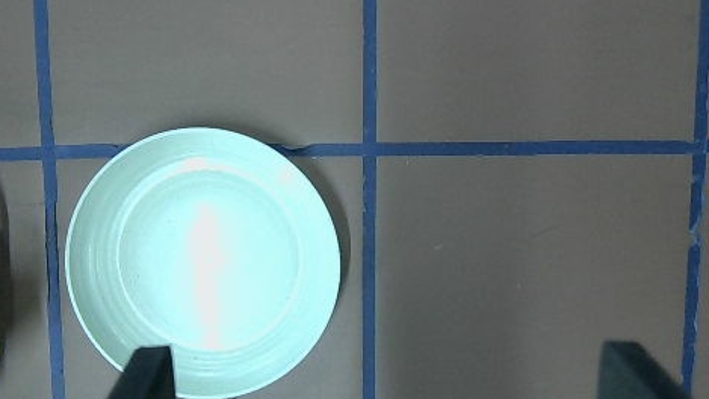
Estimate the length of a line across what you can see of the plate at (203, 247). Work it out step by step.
Physical size ≈ 19.8 cm
Edges: (79, 204), (329, 319)
Size in pixels = √((329 − 79)² + (319 − 204)²) = 275 px
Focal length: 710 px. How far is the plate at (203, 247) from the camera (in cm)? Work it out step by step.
Distance = focal length × physical size ÷ size in pixels = 710 × 19.8 ÷ 275 = 51.1 cm
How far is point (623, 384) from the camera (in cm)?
13.2
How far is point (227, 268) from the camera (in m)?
0.52
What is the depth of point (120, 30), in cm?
51.3
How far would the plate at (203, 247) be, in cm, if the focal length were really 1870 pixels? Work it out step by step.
Distance = focal length × physical size ÷ size in pixels = 1870 × 19.8 ÷ 275 = 134.6 cm
